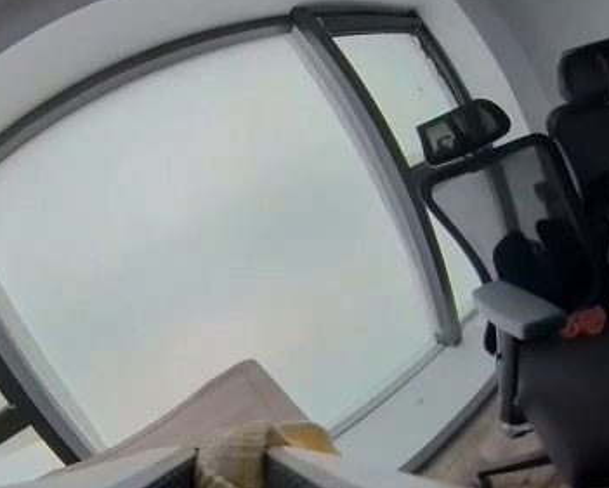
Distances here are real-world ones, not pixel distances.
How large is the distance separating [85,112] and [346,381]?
1477 mm

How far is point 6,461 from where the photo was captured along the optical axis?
0.337 meters

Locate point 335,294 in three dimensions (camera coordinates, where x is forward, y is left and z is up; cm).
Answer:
(104.9, -12.7, -19.4)

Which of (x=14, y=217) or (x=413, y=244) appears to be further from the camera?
(x=413, y=244)

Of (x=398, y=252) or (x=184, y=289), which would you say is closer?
(x=184, y=289)

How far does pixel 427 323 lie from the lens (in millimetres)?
1267

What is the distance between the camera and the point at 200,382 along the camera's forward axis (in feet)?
2.556

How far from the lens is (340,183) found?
3.663 ft

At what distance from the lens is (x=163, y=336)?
749 millimetres

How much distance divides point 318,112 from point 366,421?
1285 mm

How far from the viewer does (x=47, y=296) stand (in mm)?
593

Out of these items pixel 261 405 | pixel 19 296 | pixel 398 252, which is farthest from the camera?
pixel 398 252

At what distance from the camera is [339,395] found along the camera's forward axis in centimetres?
101.9

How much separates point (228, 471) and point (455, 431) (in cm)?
114.0

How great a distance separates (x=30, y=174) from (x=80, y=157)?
0.657ft

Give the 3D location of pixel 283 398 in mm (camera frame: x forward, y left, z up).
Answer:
(350, 22, -230)

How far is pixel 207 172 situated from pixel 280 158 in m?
0.279

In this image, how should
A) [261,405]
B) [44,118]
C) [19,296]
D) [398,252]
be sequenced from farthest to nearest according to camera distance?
[398,252], [44,118], [19,296], [261,405]

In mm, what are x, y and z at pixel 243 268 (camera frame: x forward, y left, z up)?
(901, 209, -80)

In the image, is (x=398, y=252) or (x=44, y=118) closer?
(x=44, y=118)

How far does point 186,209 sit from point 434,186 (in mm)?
809

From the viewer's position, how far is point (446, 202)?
83.6 cm

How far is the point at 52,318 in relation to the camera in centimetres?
58.9
